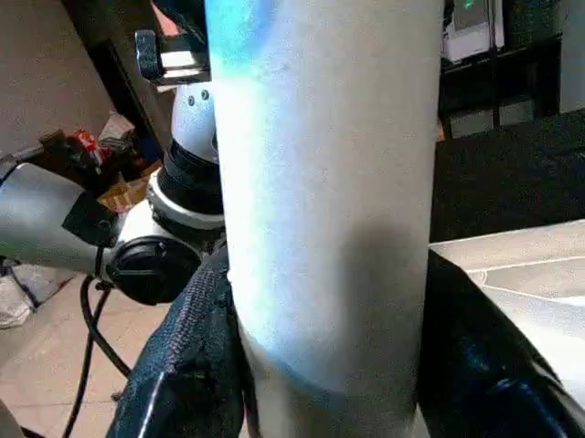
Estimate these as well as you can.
Report the depth value at the leg at (329,182).

5.8cm

What is the direct line distance between the point at (296,331) and the leg at (329,182)?

2.9cm

Report the depth value at the point at (193,306).

7.4cm

Report the depth value at the point at (367,224).

6.1cm

So how far away from us is the point at (475,379) in this picture?

6.4cm

Report the point-to-point distance between the point at (475,379) and the point at (193,306).

5.5cm

How far into the scene is the point at (296,331), counting from the camera?

6.7cm

